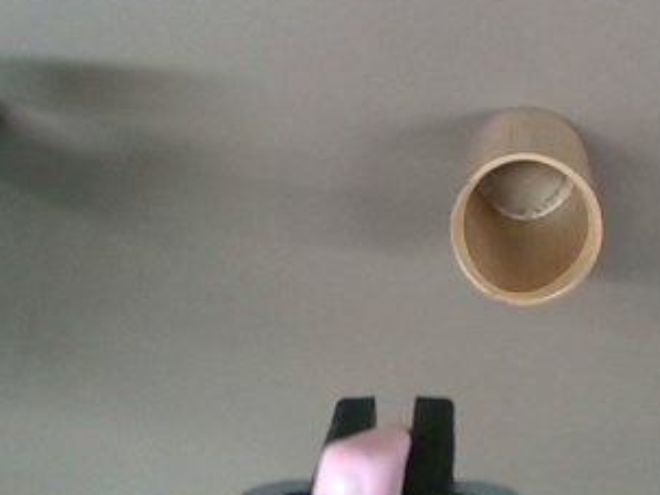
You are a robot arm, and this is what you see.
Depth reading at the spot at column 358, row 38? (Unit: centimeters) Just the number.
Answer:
53.7
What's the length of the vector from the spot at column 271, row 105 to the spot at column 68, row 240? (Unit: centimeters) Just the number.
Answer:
18.5
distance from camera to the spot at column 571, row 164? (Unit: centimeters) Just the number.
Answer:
42.0
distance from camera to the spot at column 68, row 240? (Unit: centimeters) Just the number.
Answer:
63.8
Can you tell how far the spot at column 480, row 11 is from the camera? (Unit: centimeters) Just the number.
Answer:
51.3
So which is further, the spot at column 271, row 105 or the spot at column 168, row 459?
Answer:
spot at column 168, row 459
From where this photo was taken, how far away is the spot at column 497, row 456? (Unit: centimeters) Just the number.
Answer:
62.8
